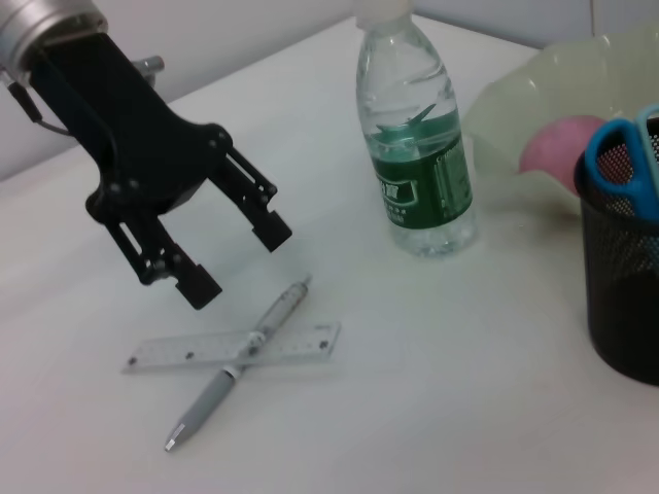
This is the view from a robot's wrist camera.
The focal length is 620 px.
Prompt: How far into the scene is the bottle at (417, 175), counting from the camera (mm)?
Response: 385 mm.

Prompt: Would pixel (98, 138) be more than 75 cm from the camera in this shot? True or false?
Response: False.

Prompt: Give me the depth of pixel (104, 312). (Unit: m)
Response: 0.496 m.

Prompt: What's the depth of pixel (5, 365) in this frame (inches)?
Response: 18.8 in.

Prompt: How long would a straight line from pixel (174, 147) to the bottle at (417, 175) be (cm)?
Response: 14.6 cm.

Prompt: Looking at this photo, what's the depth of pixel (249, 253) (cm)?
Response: 50.2 cm.

